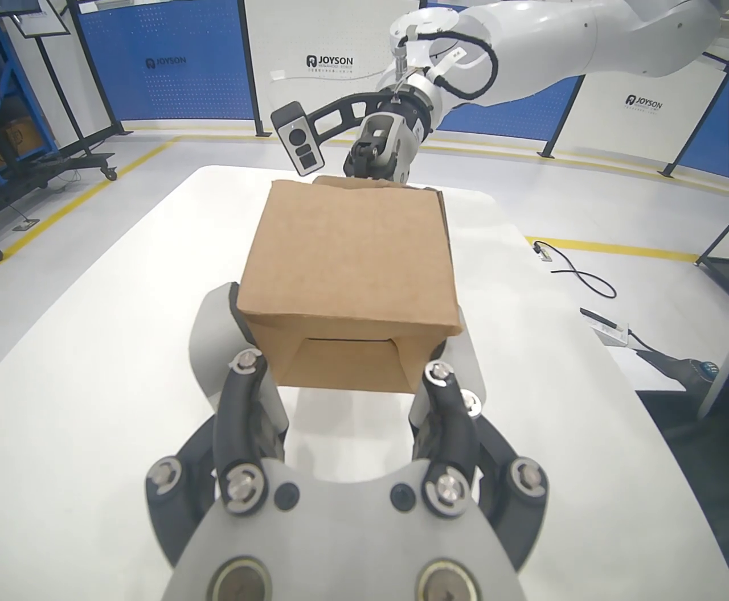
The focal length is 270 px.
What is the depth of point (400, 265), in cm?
10.4
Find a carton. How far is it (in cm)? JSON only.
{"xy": [348, 250], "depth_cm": 10.9}
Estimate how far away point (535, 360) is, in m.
0.267
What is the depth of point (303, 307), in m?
0.092
